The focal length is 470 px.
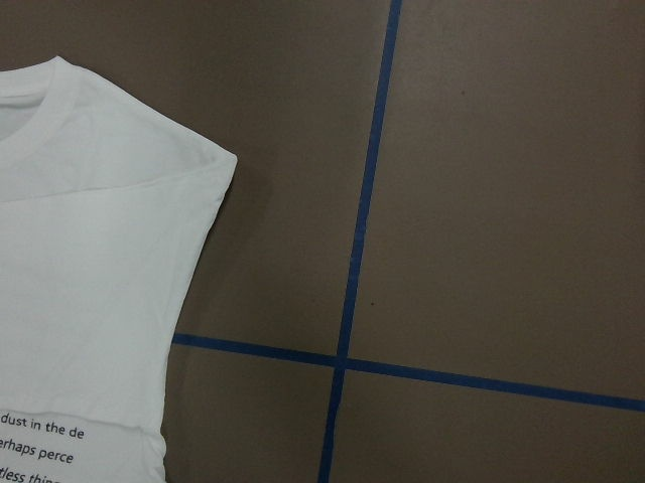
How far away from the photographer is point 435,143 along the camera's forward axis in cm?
43.6

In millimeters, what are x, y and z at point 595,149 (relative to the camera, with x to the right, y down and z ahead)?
(254, -85, 435)

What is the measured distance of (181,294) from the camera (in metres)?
0.428

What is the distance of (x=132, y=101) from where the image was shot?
1.443ft

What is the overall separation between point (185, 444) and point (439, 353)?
0.801 feet

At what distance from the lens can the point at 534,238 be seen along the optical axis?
43.1 cm

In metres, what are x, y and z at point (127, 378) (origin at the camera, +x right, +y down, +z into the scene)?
(-0.179, 0.127, 0.424)

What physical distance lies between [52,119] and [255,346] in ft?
0.942

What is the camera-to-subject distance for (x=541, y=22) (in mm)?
443

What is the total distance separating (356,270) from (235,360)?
138 millimetres

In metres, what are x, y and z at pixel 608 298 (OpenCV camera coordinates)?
(0.261, 0.054, 0.427)

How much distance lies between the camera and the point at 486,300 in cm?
42.8

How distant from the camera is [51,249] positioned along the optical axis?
43.2 cm

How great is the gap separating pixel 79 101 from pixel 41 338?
0.224 meters

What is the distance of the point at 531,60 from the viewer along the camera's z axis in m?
0.441

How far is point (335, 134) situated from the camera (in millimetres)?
437

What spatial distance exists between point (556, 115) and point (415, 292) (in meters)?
0.214

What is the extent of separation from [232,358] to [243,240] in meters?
0.108
